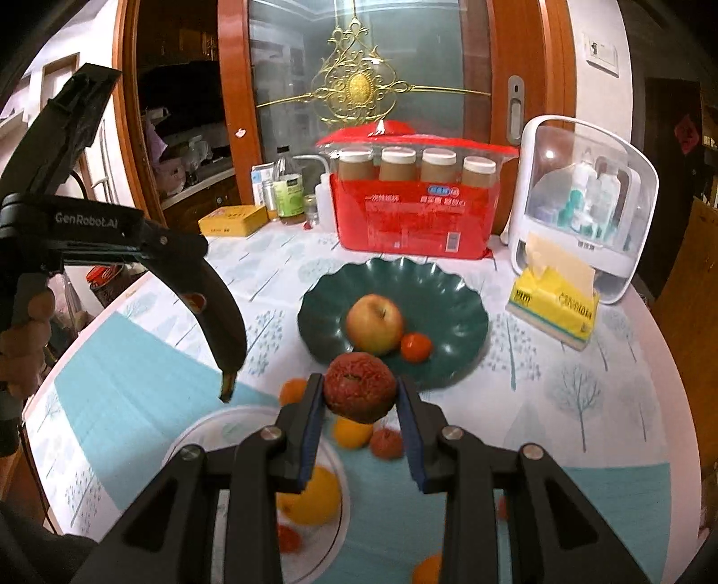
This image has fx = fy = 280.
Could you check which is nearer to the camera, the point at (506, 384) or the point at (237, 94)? The point at (506, 384), by the look of it.
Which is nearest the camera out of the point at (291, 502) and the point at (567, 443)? The point at (291, 502), I think.
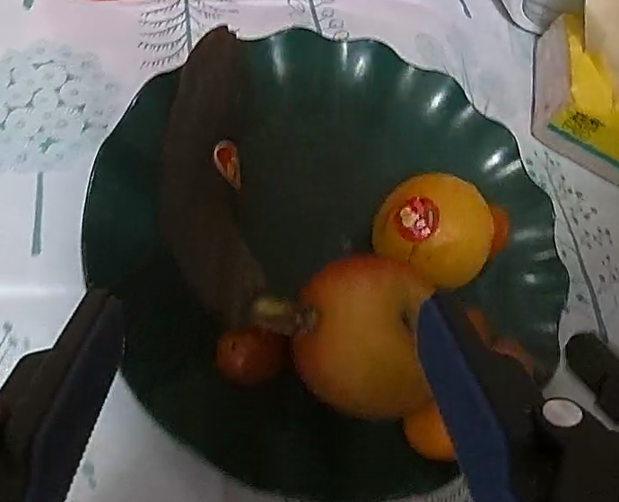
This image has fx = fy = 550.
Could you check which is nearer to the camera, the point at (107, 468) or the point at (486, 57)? The point at (107, 468), by the look of it.
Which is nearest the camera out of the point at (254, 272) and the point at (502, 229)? The point at (254, 272), I think.
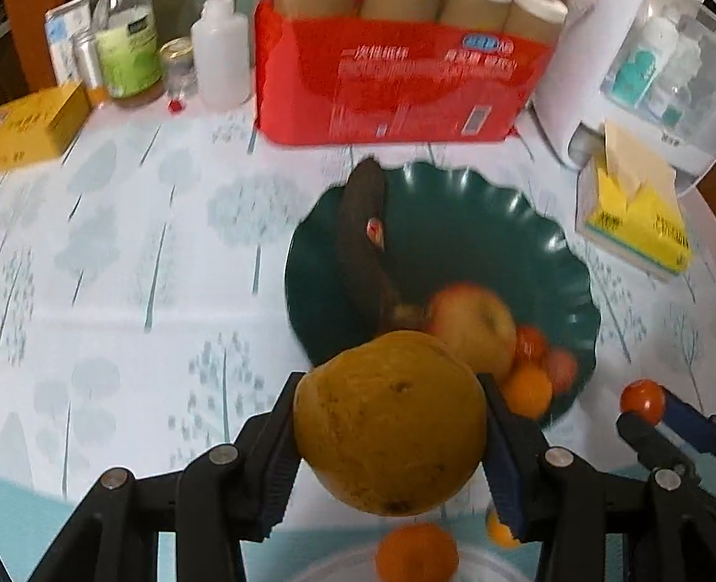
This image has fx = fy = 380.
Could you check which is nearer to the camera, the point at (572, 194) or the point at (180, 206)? The point at (180, 206), by the look of it.
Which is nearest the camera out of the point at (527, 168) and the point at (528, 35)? The point at (528, 35), I think.
